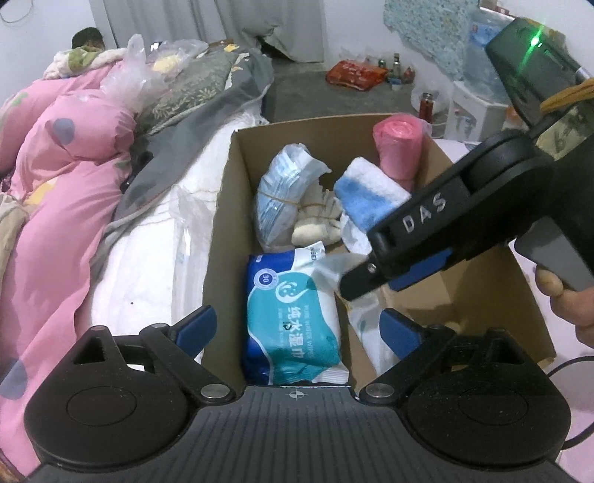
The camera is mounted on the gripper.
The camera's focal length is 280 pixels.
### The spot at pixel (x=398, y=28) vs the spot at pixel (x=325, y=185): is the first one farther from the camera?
yep

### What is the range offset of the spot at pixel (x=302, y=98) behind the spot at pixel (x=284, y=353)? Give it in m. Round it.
approximately 1.53 meters

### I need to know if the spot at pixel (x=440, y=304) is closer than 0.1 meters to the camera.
nope

